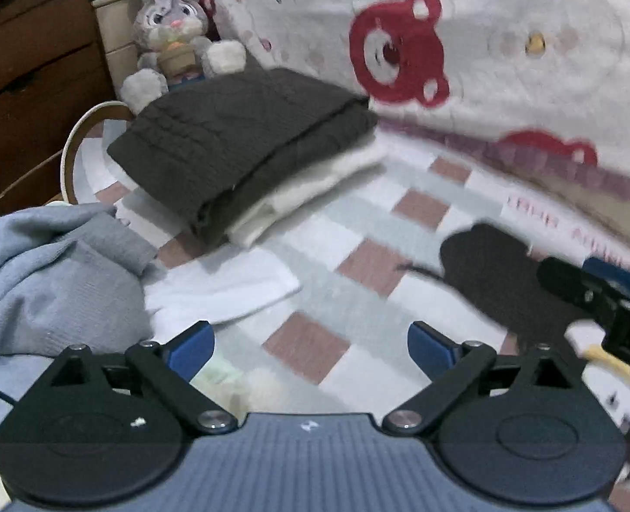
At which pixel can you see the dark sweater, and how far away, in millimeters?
(235, 124), 372 millimeters

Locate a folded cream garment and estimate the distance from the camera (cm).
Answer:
(304, 190), 39.6 cm

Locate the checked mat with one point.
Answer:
(374, 224)

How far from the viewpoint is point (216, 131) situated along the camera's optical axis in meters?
0.363

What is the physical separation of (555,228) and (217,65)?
0.756m

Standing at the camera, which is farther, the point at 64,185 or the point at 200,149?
the point at 64,185

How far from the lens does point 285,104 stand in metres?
0.408

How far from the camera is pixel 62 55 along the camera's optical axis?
0.382m

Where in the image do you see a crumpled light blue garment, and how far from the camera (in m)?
(39, 281), 0.226 m

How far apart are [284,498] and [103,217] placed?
0.380m

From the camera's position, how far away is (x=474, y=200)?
446 mm

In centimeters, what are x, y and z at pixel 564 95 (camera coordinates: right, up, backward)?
(40.1, 25.2, -35.3)

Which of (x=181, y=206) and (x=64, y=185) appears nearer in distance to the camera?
(x=181, y=206)

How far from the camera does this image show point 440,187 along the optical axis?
0.468m

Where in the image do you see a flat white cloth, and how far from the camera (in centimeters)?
[222,290], 33.5 centimeters

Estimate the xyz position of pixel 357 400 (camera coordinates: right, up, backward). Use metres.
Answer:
(0.037, -0.125, -0.258)

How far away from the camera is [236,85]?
17.00 inches

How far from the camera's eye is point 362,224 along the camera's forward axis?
41.2cm

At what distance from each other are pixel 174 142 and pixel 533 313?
482 millimetres

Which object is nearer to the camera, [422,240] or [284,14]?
[422,240]

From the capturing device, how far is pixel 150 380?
2.87 inches

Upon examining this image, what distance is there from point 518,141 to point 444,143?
150mm
